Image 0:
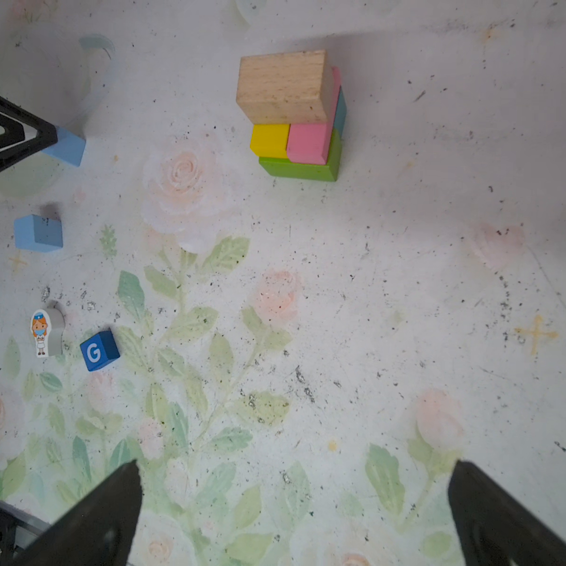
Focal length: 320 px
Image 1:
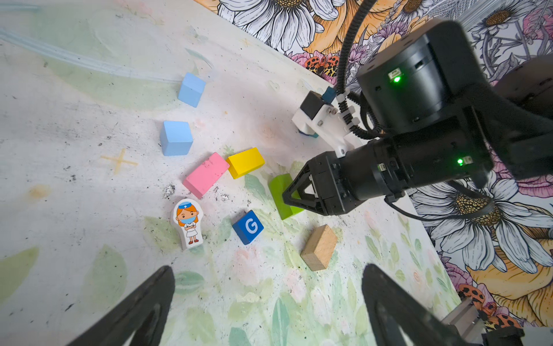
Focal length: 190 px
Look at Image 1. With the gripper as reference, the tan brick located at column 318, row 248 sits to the right.
